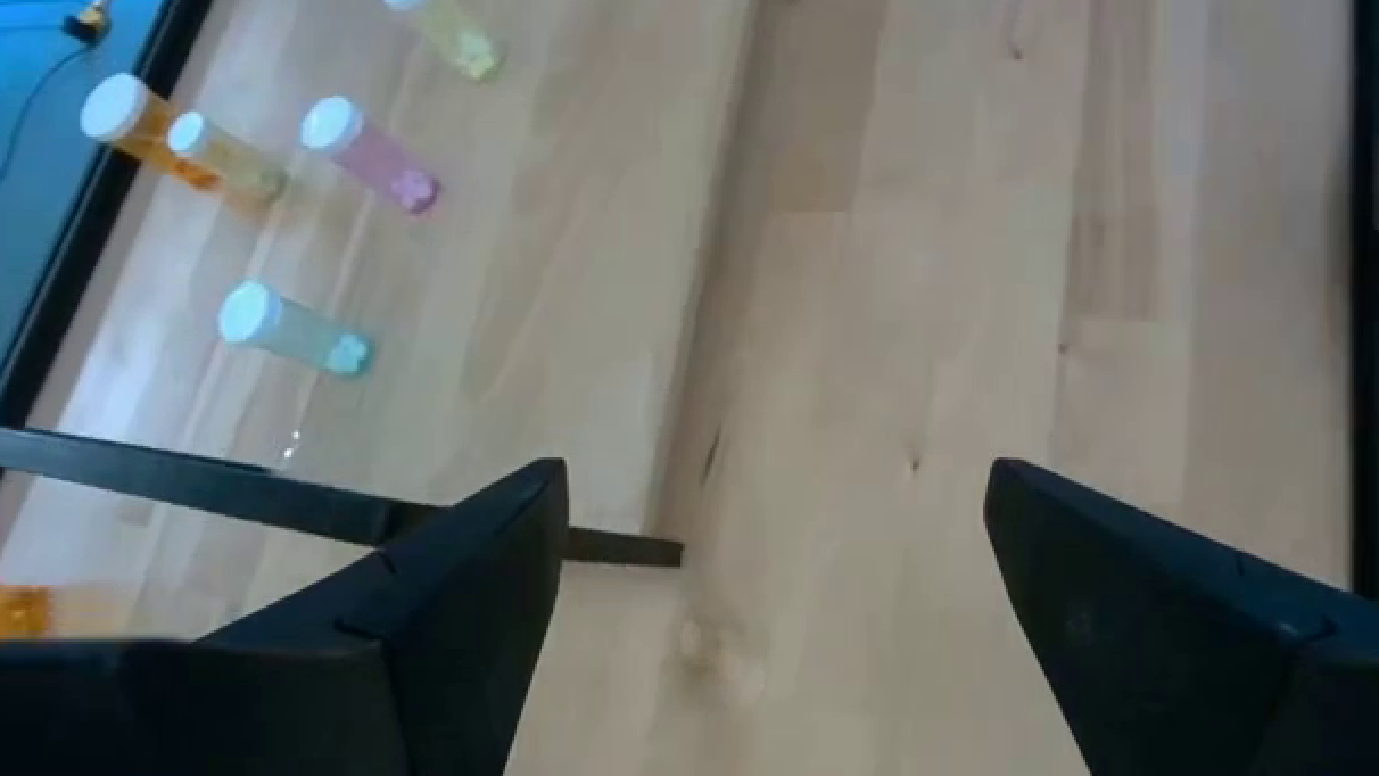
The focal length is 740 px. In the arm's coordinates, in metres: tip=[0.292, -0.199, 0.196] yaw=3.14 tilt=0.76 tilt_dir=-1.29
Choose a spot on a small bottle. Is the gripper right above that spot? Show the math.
Small bottle: pixel (337, 135)
Where the gripper would land: (864, 604)
Offset right in the image ≈ -0.199 m
Offset up in the image ≈ 0.188 m
Image right, in the arm's axes = (cos(yaw), sin(yaw)) = (cos(3.14), sin(3.14)) = (-1.000, 0.002)
Image up, in the arm's axes = (-sin(yaw), cos(yaw)) = (-0.002, -1.000)
Move = offset right × image right + offset up × image up = -0.199 × (-1.000, 0.002) + 0.188 × (-0.002, -1.000) = (0.199, -0.188) m
Target = tip + move = (0.292, -0.199) + (0.199, -0.188) = (0.491, -0.387) m
Distance to move = √(0.199² + (-0.188)²) = 0.274 m
Lined up (within 0.02 m)? 0.274 ≥ 0.02, so no
